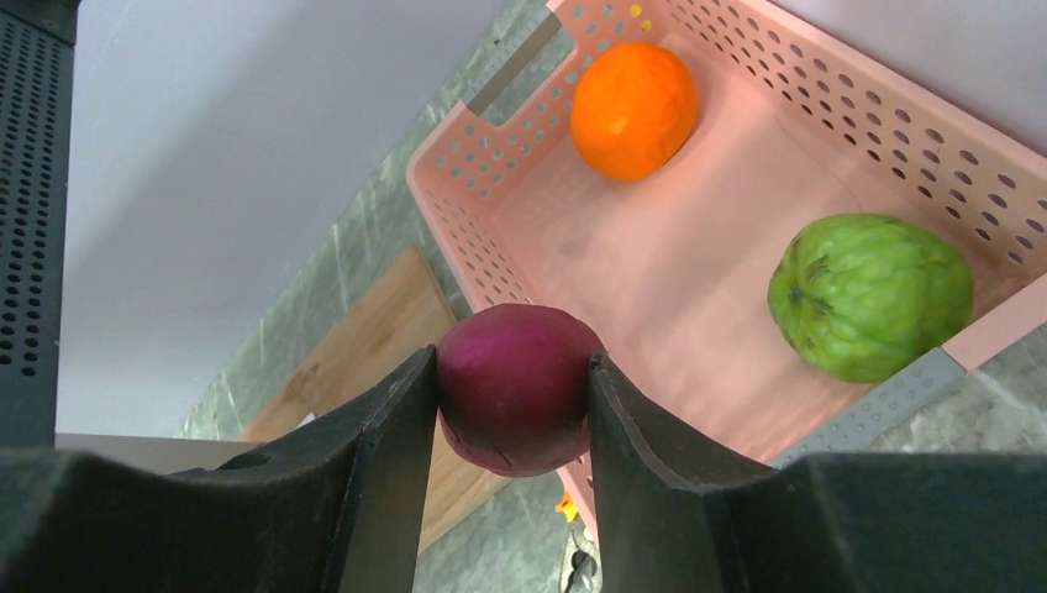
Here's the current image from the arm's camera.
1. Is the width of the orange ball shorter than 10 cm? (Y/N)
Y
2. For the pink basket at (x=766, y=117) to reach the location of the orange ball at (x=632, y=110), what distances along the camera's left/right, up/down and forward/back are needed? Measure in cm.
left: 8.0 cm, up: 0.3 cm and back: 0.3 cm
